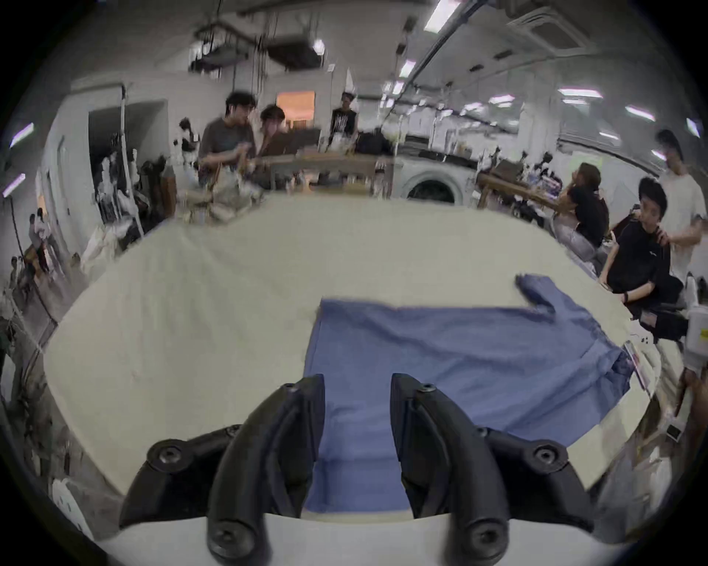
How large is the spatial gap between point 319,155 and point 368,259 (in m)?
1.085

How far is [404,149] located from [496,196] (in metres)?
4.631

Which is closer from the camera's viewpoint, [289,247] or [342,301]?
[342,301]

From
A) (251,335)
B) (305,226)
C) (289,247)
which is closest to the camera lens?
(251,335)

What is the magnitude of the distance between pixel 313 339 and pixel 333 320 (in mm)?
44

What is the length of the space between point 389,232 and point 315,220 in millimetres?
234

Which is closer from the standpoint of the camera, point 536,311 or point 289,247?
point 536,311

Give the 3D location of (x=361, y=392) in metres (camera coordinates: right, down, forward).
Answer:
(0.009, 0.126, 0.221)

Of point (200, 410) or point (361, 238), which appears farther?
point (361, 238)

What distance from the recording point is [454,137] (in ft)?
3.792

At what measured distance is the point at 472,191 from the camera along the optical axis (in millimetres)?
1220

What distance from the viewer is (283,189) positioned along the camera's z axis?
1609 millimetres

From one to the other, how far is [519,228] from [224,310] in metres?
1.231

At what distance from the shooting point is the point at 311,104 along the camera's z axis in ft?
13.856

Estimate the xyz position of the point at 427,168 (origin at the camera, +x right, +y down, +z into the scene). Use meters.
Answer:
(0.469, -0.733, 1.160)

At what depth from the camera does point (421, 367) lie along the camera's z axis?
0.811ft

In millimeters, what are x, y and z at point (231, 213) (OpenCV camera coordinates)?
(-418, -238, 612)

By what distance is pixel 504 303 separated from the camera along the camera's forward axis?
358 mm

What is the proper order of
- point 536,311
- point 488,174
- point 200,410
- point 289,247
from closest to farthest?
1. point 200,410
2. point 536,311
3. point 289,247
4. point 488,174

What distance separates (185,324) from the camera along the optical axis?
0.271m

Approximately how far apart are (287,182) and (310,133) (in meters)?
0.500

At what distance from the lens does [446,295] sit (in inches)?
14.51

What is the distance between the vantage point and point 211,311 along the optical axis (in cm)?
29.9
